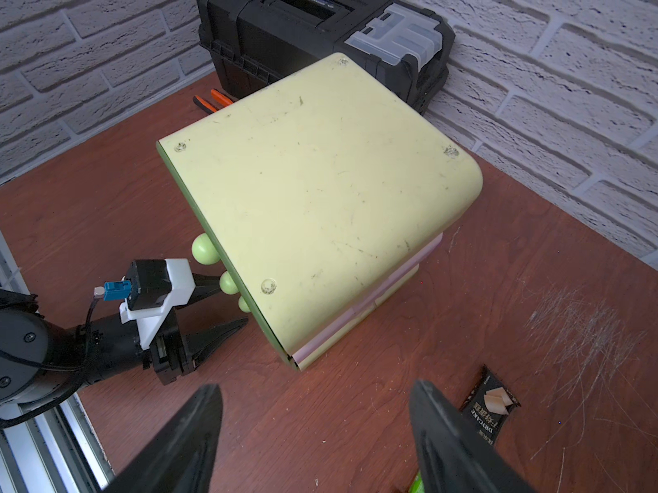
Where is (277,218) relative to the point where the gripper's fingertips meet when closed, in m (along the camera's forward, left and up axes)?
(0.096, 0.034, 0.068)

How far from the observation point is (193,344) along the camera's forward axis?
0.963ft

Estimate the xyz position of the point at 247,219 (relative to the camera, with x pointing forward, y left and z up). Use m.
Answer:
(0.190, 0.057, 0.018)

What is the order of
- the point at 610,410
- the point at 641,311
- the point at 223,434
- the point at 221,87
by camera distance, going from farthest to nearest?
1. the point at 221,87
2. the point at 641,311
3. the point at 610,410
4. the point at 223,434

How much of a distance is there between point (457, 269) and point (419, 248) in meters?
0.258

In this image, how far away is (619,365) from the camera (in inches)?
15.17

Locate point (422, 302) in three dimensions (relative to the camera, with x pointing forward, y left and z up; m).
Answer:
(0.405, -0.134, -0.075)

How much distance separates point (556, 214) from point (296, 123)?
0.491 m

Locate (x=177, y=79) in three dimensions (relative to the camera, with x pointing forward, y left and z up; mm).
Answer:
(651, 368, 378)

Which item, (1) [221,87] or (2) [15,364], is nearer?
(2) [15,364]

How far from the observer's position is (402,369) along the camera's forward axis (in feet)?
1.197

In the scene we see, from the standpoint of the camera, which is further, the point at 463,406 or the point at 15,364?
the point at 463,406

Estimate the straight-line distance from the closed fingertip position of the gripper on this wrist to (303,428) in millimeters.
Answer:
282

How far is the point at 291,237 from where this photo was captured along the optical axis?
0.613 ft

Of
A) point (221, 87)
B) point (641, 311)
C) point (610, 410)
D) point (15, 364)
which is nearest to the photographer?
point (15, 364)

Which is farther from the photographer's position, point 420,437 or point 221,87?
point 221,87

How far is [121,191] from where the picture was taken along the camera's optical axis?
0.462 m

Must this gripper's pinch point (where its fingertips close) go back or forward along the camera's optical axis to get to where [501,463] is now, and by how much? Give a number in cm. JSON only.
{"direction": "back", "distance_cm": 2.9}

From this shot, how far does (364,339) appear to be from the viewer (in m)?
0.378

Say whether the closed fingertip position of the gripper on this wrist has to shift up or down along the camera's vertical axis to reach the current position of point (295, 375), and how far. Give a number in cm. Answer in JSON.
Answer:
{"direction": "down", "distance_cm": 10.4}

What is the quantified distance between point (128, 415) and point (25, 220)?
35.5 cm

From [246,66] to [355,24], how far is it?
20.6 cm

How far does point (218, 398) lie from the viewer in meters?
0.091

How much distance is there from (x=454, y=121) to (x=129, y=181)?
0.608m

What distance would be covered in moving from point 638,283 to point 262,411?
0.580 m

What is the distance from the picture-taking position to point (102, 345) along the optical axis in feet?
0.848

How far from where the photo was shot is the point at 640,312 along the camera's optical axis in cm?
41.9
